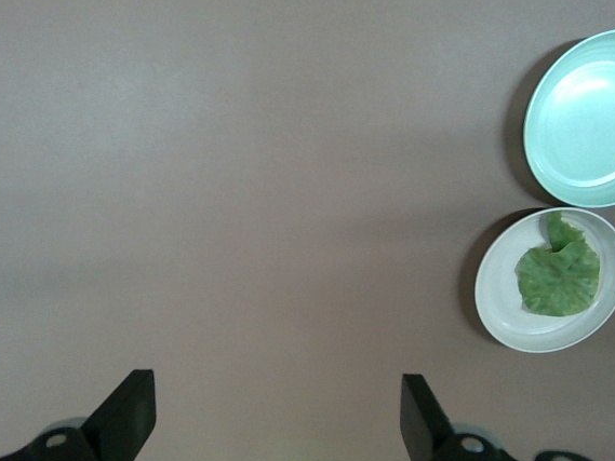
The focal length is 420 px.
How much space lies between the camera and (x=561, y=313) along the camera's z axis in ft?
1.82

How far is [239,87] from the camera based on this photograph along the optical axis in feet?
1.55

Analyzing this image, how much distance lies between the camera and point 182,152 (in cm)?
48.7

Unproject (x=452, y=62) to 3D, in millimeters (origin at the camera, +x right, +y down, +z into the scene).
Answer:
(165, -192, 478)

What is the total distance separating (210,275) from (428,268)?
0.916ft

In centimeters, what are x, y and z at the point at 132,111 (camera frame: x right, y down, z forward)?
(-19.9, -13.5, 47.3)

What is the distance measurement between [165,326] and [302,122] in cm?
31.2

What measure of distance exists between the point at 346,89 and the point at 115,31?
10.23 inches

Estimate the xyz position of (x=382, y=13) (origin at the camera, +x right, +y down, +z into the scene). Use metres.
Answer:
(0.082, -0.239, 0.461)

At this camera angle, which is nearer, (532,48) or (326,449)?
(532,48)

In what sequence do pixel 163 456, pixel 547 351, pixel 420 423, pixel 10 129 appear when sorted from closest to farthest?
pixel 420 423 → pixel 10 129 → pixel 547 351 → pixel 163 456

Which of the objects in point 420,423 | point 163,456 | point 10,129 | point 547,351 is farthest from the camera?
point 163,456

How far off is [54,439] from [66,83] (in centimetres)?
46.3

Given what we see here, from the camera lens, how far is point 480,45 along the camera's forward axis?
47.6 centimetres

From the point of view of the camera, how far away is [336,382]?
0.58 m

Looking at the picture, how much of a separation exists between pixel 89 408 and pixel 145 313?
0.552 ft

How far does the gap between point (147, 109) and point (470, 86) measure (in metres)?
0.37

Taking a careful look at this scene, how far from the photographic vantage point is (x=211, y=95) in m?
0.47

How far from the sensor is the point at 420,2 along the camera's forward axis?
18.14 inches

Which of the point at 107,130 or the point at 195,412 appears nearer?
the point at 107,130

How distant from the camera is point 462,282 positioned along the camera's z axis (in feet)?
1.80

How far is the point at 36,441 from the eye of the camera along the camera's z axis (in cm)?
10.7

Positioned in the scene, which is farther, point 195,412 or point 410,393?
point 195,412
